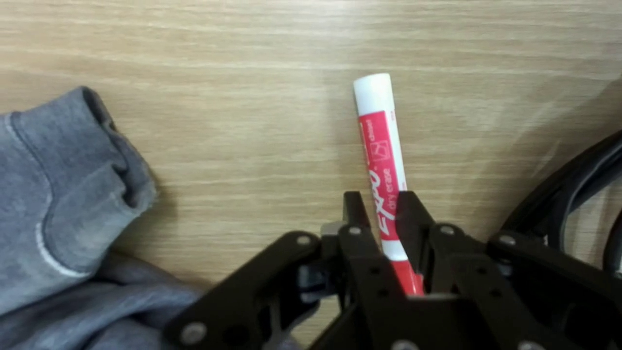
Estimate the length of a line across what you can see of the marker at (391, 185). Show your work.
True size ≈ 1.7 cm
Edges: (371, 188), (406, 183)
Apparent size = √((406 - 371)² + (188 - 183)²) = 35 px
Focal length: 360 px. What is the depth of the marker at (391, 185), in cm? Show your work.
Distance = focal length × true size / apparent size = 360 × 1.7 / 35 = 17.5 cm
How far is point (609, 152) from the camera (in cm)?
15.5
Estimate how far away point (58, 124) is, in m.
0.178
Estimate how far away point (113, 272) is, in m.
0.187
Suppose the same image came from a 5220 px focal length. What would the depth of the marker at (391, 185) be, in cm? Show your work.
Distance = focal length × true size / apparent size = 5220 × 1.7 / 35 = 253.5 cm
